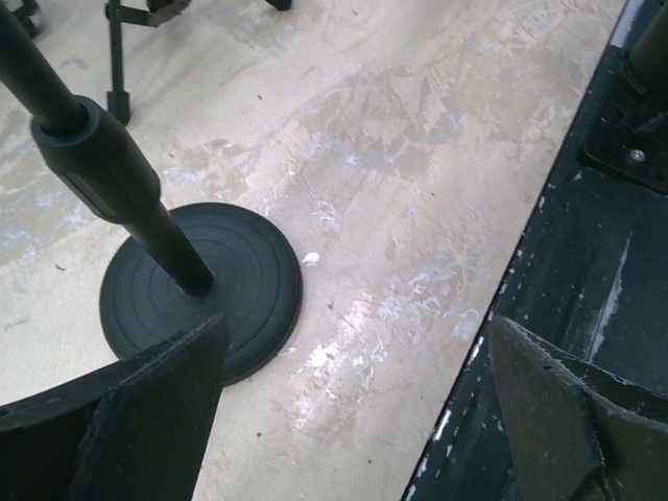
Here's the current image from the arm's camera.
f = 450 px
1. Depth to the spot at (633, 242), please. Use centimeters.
It's about 26.8 centimeters away.
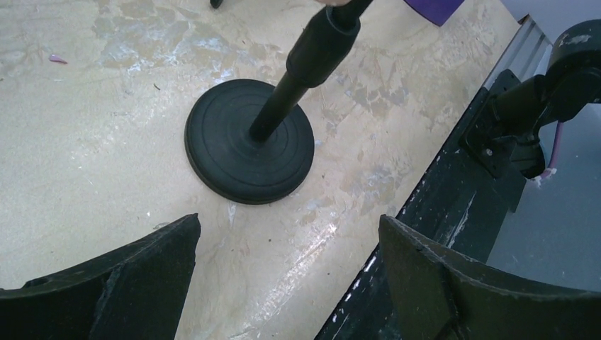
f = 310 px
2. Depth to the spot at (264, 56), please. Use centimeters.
It's about 29.6 centimeters away.
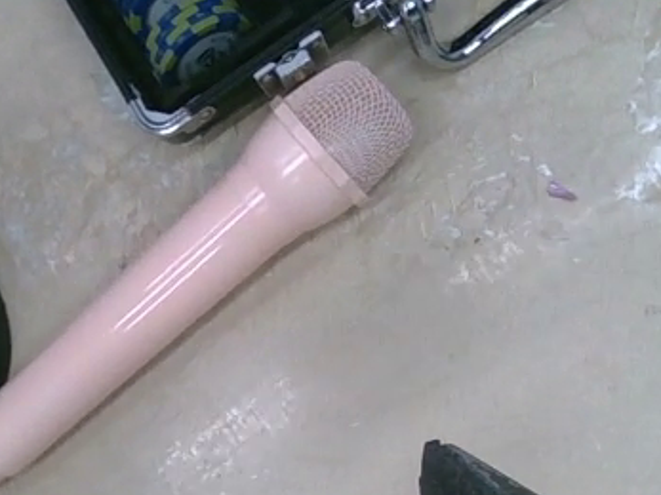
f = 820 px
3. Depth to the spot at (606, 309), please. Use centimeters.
It's about 31.5 centimeters away.
